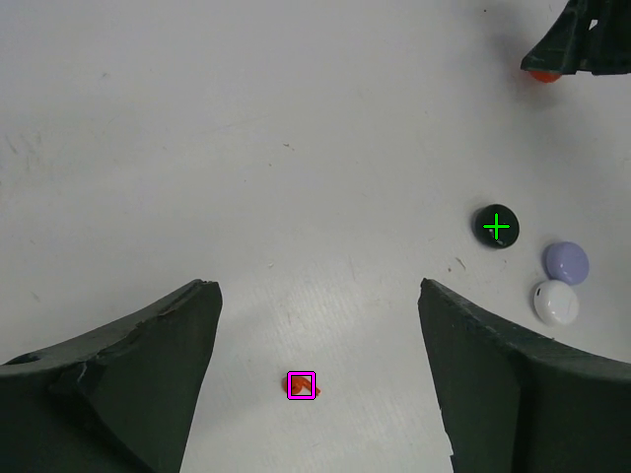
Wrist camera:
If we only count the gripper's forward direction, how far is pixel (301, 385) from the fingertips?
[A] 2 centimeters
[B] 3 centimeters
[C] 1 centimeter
B
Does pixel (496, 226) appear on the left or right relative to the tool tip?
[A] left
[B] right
B
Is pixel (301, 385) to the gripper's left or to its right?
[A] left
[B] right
A
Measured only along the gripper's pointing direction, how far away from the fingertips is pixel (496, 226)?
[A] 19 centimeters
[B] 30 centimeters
A
